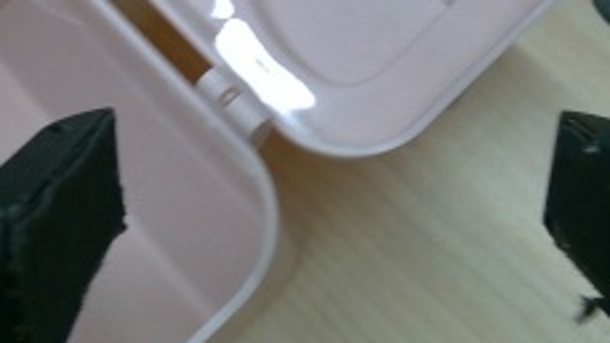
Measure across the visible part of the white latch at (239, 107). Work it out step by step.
Actual size ≈ 2.1 cm
Edge pixels: (205, 73), (266, 133)
Size in pixels = sqrt((266 - 205)^2 + (133 - 73)^2) = 86 px
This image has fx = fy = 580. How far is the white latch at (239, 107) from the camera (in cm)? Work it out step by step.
Distance = focal length * actual size / size in pixels = 580 * 2.1 / 86 = 14.2 cm
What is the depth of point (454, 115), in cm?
26.8
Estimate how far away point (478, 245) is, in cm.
25.0
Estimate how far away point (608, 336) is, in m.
0.234
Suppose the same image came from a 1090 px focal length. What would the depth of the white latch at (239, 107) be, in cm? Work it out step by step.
Distance = focal length * actual size / size in pixels = 1090 * 2.1 / 86 = 26.6 cm
